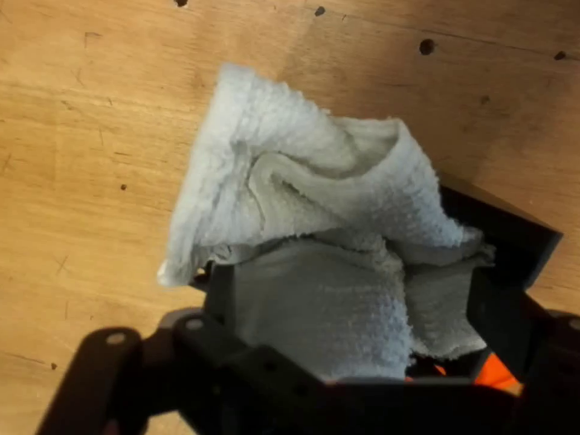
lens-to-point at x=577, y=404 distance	8.2 cm.
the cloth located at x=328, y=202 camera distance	15.4 cm.
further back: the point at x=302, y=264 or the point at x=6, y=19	The point at x=6, y=19.
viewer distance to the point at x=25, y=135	31.5 cm.
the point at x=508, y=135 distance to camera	28.7 cm.
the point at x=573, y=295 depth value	30.9 cm.
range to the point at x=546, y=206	29.6 cm.
